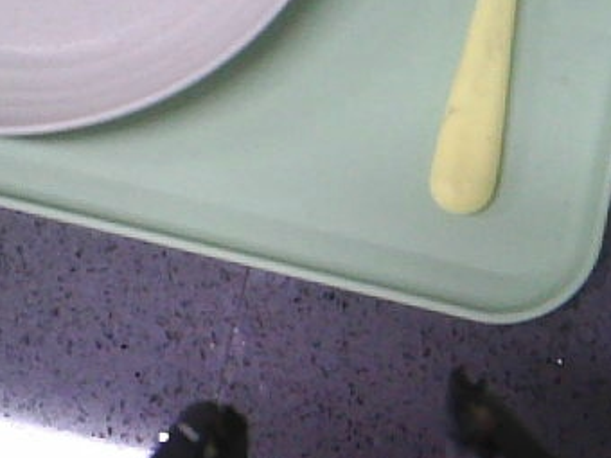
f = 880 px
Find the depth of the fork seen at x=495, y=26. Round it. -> 31cm
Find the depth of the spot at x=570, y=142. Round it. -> 30cm
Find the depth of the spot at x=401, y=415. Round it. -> 29cm
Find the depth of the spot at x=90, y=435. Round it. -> 29cm
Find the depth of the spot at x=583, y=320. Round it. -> 30cm
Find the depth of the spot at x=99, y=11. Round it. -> 31cm
